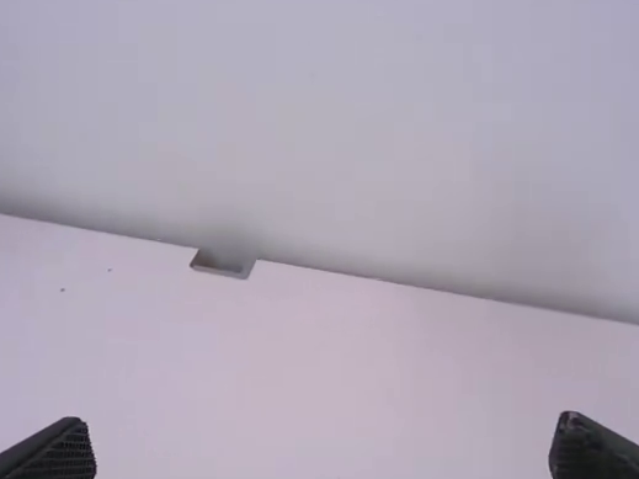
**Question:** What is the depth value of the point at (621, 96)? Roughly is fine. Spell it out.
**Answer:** fourteen inches

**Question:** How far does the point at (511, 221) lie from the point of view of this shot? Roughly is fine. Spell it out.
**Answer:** seventeen inches

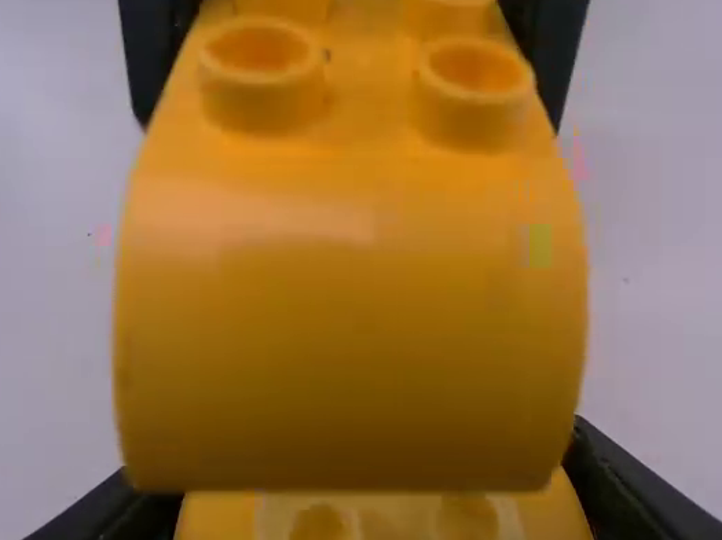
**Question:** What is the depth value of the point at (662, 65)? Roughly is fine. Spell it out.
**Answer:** eight inches

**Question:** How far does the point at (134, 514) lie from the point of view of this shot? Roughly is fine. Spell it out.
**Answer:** three inches

